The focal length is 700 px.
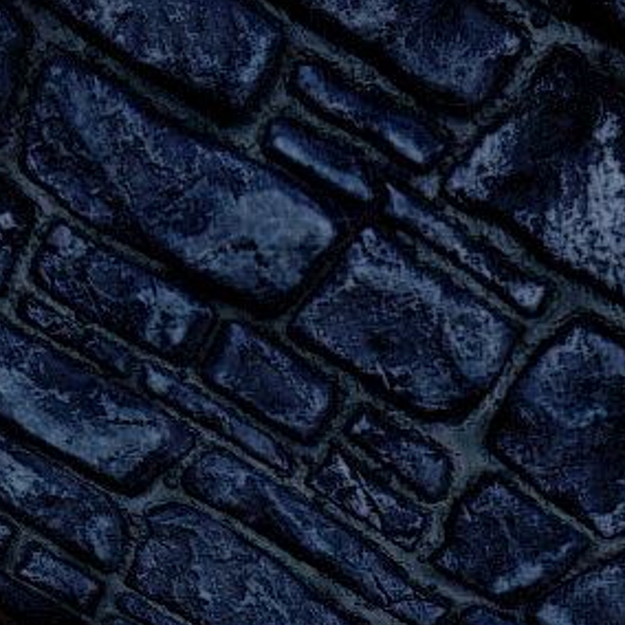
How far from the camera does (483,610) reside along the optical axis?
6.38 ft

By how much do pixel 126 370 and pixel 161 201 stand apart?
491mm

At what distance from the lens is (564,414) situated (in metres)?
1.64

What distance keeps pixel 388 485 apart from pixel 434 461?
0.15 m

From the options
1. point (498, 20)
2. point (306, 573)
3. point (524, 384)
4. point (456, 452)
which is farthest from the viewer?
point (306, 573)

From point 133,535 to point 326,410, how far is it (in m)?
0.82

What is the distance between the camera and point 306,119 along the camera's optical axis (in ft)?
4.93

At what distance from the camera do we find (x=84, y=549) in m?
2.21

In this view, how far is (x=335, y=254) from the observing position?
1607 mm

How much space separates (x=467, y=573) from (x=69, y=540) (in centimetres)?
125

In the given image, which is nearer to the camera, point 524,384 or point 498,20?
point 498,20

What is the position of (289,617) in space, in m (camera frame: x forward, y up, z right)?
(2.13, -0.97, -0.07)

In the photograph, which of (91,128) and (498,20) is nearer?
(498,20)

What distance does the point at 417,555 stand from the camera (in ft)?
6.29

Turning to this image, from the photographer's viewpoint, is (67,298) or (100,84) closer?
(100,84)

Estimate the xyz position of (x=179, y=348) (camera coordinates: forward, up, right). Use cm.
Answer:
(181, -10, -34)

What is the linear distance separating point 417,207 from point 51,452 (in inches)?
51.1

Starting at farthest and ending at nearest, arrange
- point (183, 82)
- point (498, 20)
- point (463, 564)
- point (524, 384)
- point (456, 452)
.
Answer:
point (463, 564) → point (456, 452) → point (524, 384) → point (183, 82) → point (498, 20)

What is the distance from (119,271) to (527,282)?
97 cm

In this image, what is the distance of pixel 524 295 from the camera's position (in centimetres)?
154

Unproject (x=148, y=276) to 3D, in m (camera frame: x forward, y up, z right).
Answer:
(1.74, 0.08, -0.40)

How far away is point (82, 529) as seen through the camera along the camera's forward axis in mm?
2176

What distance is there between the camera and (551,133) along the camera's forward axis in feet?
4.60
